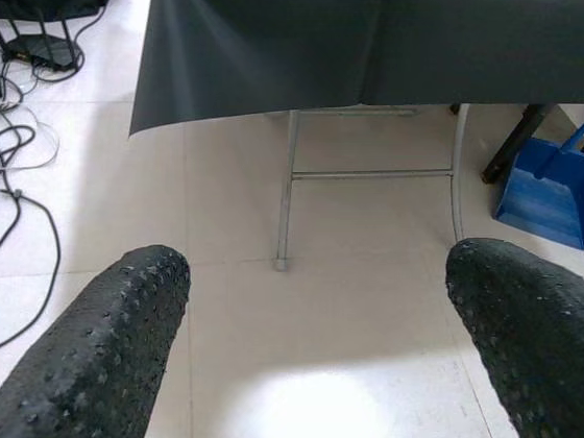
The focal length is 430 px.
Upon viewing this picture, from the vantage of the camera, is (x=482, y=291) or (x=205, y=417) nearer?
(x=482, y=291)

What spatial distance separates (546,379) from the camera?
0.221ft

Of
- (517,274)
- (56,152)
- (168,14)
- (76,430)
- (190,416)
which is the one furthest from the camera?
(56,152)

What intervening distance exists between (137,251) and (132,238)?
91.6cm

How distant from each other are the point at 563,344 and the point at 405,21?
0.354 metres

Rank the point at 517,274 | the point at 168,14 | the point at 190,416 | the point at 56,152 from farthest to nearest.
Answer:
the point at 56,152
the point at 190,416
the point at 168,14
the point at 517,274

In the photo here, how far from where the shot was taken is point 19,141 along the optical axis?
1043 millimetres

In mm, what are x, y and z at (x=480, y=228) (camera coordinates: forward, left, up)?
(1111, -497, -27)

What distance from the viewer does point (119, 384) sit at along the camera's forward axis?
64 millimetres

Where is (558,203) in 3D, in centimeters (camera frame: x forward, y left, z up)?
(117.5, -74.5, 4.2)

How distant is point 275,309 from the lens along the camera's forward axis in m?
0.894

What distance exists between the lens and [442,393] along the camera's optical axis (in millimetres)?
847

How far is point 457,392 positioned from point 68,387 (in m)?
0.935

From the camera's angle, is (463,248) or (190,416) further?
(190,416)

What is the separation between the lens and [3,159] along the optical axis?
1007 millimetres

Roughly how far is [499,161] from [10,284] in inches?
47.80

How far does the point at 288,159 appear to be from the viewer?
873mm

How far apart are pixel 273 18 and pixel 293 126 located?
49.3cm

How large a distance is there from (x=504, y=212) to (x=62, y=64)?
4.192 ft

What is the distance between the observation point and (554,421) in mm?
65

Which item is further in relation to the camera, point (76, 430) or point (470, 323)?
point (470, 323)

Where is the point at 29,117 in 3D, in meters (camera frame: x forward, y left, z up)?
(1.088, 0.682, 0.264)

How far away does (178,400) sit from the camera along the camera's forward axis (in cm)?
76.8
